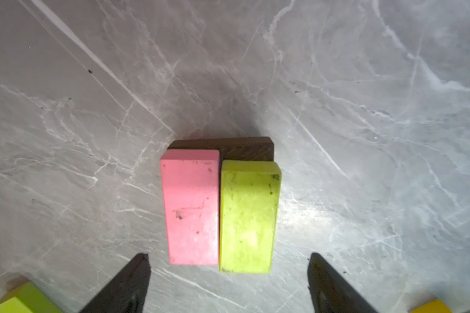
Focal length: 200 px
Specify the displacement of the fingertips to the lime bar seen at (250, 180), resolved along the gripper's left-right, up-down and forward-back axes. Use a full sentence.

The end effector reaches the lime bar seen at (250, 180) with its fingertips after moving 12 mm right, 29 mm up and 23 mm forward.

How far is the brown block seen at (246, 148) from the end effector fingertips? Reply in plain English.

Straight-line range from the fingertips to the brown block seen at (246, 148): 56 mm.

I need the approach-axis distance from the fingertips to the pink bar seen at (190, 167). Use a full sentence.

Along the tool axis, the pink bar seen at (190, 167) sits beyond the tool tip by 25 mm.

Which way is the pink bar seen at (190, 167) from the fingertips, left or right, and how far? Use a full sentence.

The horizontal offset in the image from the tool tip to the pink bar seen at (190, 167) is 18 mm left.

